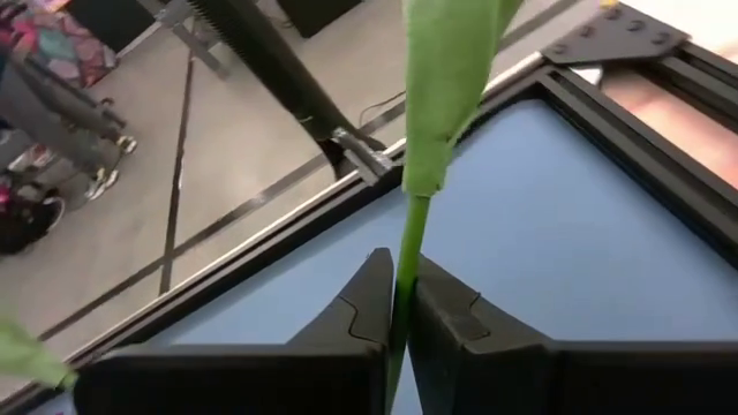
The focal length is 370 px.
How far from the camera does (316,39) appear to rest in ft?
7.751

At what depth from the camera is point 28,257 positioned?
8.990 feet

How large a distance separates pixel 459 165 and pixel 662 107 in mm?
126

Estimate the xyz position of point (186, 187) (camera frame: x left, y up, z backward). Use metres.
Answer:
(1.045, 0.089, -2.141)

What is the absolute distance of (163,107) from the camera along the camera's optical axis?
2937 millimetres

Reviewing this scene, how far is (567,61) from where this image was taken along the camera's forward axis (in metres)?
0.247

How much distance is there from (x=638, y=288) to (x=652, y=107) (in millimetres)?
112

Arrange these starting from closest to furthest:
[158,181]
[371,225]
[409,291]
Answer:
1. [409,291]
2. [371,225]
3. [158,181]

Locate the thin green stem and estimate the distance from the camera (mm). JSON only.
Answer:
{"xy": [412, 235], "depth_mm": 86}

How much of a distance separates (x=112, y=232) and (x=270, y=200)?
4.230 feet

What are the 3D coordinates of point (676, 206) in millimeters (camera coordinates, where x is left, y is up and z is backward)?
(-160, -2, -191)

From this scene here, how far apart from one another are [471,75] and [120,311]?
223.4cm

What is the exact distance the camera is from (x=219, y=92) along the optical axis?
2.579 metres

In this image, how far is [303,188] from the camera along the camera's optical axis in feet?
5.322

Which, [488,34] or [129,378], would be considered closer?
[129,378]

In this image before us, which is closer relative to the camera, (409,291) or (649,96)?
(409,291)

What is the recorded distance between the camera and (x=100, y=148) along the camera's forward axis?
2.647 m

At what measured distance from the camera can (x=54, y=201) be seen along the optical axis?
2.777 m
